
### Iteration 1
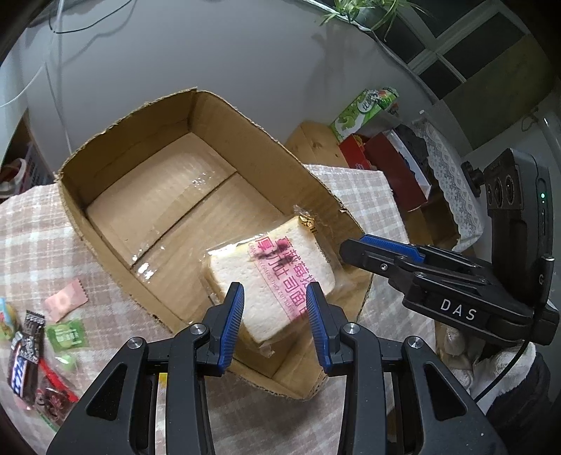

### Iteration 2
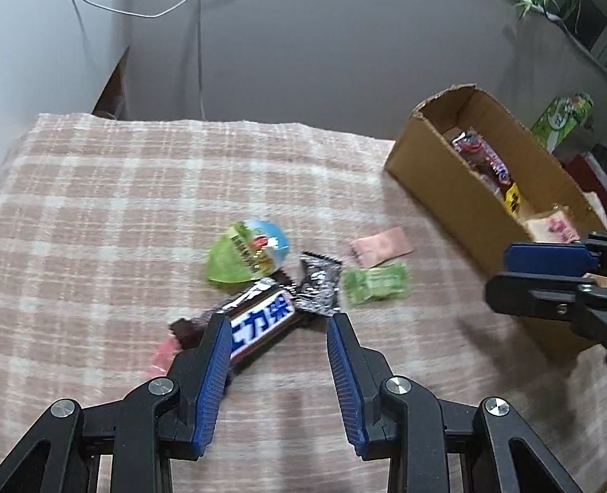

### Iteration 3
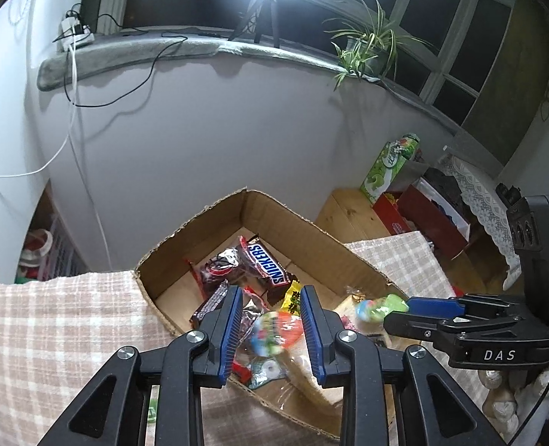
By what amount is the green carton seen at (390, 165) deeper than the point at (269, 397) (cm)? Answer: 61.6
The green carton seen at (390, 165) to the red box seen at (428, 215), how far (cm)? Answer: 23.4
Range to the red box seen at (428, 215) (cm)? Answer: 69.4
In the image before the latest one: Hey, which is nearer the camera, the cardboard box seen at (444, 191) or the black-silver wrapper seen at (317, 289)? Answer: black-silver wrapper
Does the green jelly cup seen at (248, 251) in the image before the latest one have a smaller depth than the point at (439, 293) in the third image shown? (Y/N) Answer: Y
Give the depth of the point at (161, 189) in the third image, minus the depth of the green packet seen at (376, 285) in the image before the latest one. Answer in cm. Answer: 39.1
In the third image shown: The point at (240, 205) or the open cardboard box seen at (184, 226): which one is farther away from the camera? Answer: point at (240, 205)
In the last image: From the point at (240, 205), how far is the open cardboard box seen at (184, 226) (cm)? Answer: 8.4
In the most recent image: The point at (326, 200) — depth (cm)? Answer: 93.3
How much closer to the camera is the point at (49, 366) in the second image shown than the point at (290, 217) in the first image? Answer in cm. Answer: 10.0
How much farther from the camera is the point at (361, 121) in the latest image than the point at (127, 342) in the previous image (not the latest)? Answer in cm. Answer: 51.2
